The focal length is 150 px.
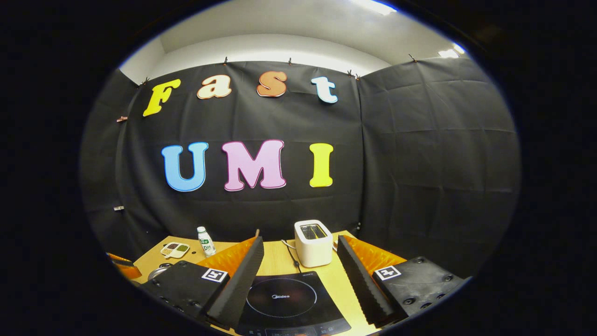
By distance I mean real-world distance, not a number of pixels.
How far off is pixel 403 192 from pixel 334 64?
4.163 ft

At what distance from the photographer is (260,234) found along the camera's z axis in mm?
851

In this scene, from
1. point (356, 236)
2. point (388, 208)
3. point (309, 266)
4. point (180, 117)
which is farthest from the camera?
point (356, 236)

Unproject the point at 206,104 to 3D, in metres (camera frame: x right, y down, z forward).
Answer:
(-0.569, -0.467, 0.693)

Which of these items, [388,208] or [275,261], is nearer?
[275,261]

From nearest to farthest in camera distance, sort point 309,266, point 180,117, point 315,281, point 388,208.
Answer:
point 315,281 < point 309,266 < point 180,117 < point 388,208

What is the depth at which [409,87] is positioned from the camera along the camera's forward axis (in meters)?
0.65

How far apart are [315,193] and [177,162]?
90.1 cm

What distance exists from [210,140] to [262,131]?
0.32 metres

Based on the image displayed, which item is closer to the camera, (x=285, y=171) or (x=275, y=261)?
(x=275, y=261)

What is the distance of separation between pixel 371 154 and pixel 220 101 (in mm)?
1102

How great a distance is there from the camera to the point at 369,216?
1012 mm

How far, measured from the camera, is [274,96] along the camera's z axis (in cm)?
81.3

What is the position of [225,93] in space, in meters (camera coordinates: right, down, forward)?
(-0.457, -0.552, 0.720)

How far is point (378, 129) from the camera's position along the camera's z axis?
93.9 centimetres

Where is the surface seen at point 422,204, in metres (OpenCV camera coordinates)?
(0.763, 0.228, 0.665)

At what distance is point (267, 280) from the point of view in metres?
0.36

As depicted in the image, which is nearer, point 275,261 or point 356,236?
point 275,261

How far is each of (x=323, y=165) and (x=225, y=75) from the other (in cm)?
97.7

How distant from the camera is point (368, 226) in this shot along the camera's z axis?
100.6cm

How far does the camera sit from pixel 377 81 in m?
0.86

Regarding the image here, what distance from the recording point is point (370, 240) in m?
0.98

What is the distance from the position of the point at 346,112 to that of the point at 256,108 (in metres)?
0.63
